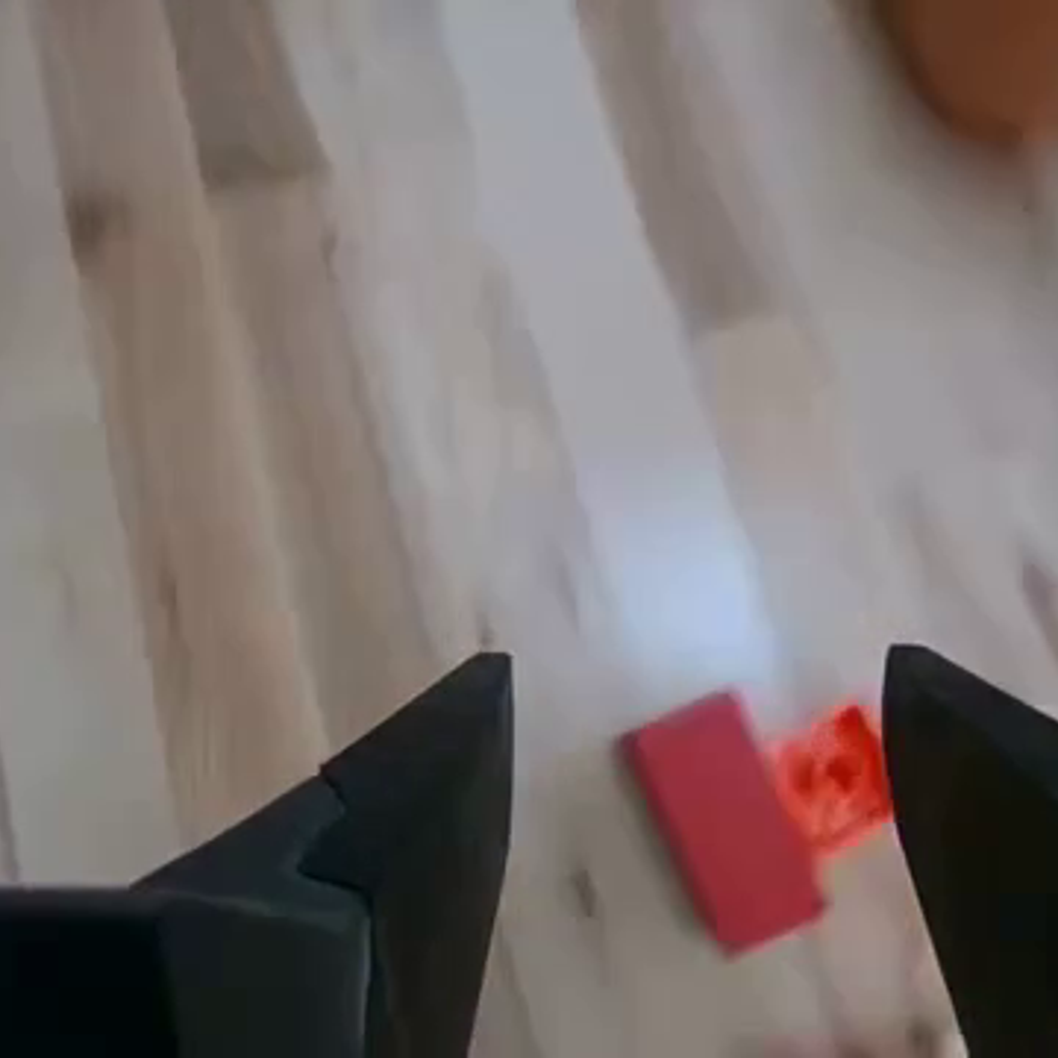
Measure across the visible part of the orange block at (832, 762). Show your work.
Actual size ~ 3.1 cm
Edge pixels: (811, 723), (872, 834)
Size in pixels = sqrt((872 - 811)**2 + (834 - 723)**2) = 127 px
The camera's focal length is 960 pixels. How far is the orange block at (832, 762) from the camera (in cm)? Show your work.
Distance = focal length * actual size / size in pixels = 960 * 3.1 / 127 = 23.4 cm
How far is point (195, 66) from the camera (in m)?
0.311
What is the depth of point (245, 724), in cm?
26.6
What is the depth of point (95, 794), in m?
0.261
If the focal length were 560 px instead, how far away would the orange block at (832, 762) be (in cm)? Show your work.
Distance = focal length * actual size / size in pixels = 560 * 3.1 / 127 = 13.7 cm
